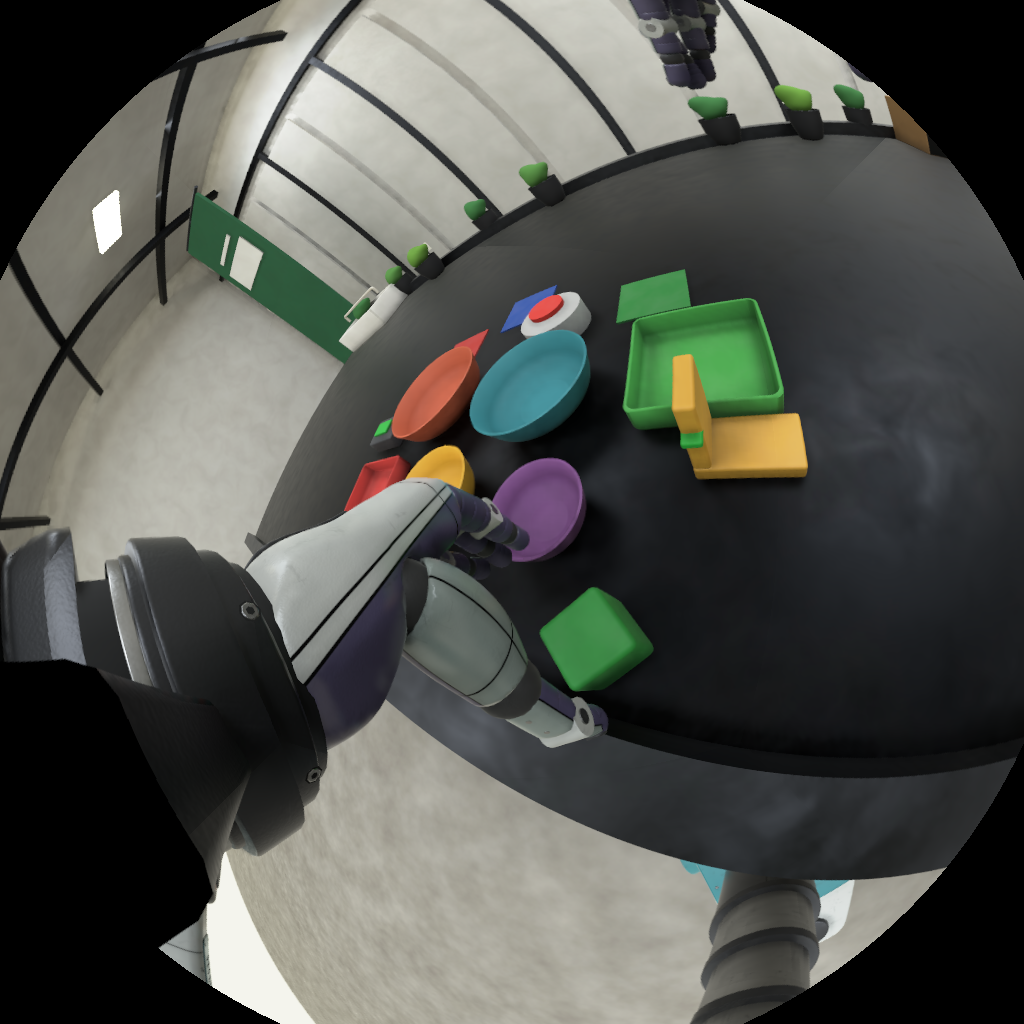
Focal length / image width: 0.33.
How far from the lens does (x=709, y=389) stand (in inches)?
10.01

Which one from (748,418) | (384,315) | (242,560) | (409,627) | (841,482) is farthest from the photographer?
(242,560)

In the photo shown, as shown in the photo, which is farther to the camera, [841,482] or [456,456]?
[456,456]

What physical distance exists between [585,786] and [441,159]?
3.634 m

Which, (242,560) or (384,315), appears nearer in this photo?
(384,315)

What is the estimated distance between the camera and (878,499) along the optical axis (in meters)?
0.133

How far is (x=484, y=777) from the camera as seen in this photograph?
3.209 ft

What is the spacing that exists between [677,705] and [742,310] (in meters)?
0.357

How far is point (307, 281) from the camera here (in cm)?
193.0

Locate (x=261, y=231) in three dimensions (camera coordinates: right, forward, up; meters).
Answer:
(-3.241, 2.412, 3.629)

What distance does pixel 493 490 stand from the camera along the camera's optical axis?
378mm

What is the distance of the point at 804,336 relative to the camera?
205 millimetres

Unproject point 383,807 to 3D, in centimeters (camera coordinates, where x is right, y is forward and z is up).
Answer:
(-64.2, 114.7, -147.6)

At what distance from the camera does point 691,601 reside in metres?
0.203

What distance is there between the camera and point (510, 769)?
174 mm

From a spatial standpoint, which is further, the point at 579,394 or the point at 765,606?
the point at 579,394

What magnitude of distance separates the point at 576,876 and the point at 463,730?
1100 mm

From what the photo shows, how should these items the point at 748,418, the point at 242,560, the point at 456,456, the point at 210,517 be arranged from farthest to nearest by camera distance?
the point at 242,560 → the point at 210,517 → the point at 456,456 → the point at 748,418

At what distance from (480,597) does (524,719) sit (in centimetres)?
4.7

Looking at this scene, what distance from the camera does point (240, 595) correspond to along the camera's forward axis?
0.137ft

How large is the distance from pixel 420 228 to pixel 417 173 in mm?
658

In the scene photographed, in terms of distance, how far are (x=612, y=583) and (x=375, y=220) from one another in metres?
4.106

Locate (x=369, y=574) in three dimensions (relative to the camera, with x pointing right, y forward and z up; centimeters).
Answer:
(-3.0, 6.6, -1.3)
